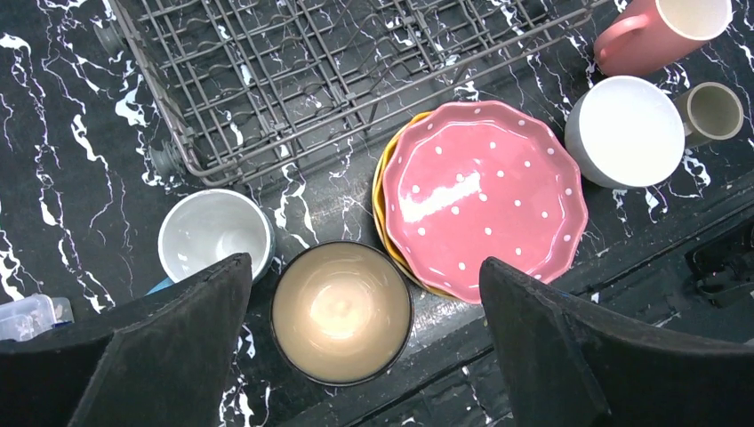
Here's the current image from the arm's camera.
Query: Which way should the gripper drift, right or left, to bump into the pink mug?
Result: right
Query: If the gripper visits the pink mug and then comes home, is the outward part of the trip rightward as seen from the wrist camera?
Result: yes
